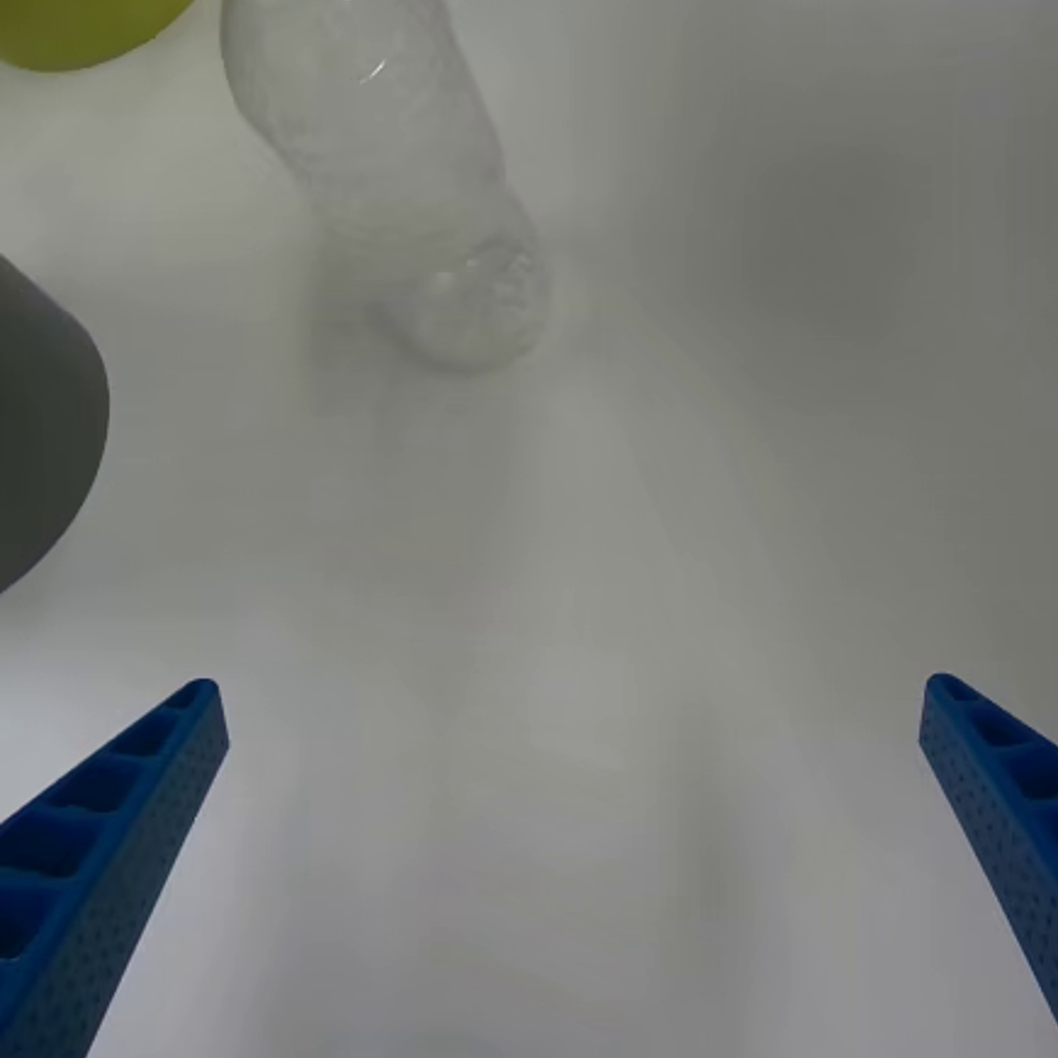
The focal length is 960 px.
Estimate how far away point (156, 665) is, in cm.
37.7
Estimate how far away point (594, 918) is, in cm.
31.9
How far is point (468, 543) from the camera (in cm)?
37.0
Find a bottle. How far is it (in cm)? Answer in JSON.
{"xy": [366, 83], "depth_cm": 24.6}
